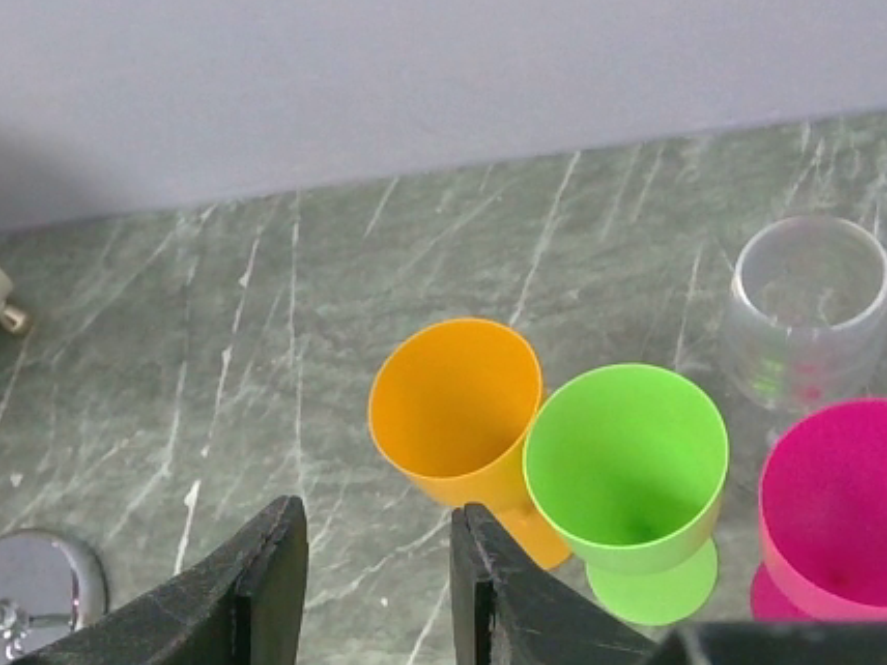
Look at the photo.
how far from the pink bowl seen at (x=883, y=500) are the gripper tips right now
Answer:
28.1 cm away.
